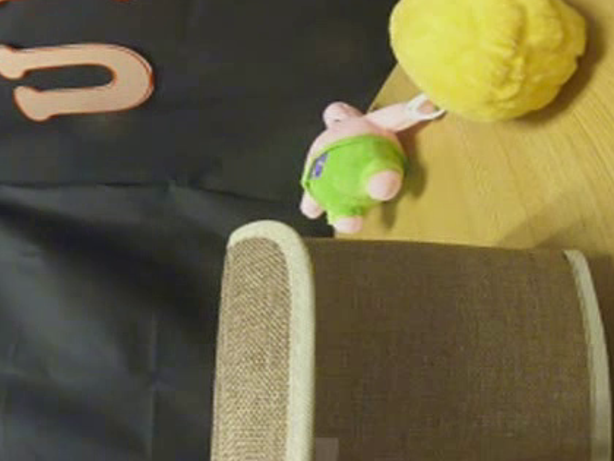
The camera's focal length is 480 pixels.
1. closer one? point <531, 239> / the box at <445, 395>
The box at <445, 395>
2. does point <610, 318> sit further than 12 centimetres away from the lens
Yes
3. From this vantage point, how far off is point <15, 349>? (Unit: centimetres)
85.8 centimetres
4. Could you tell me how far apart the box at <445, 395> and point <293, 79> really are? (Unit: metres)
0.804 metres
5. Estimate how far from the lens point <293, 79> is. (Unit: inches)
33.5 inches
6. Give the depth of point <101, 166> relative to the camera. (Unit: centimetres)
104.5 centimetres
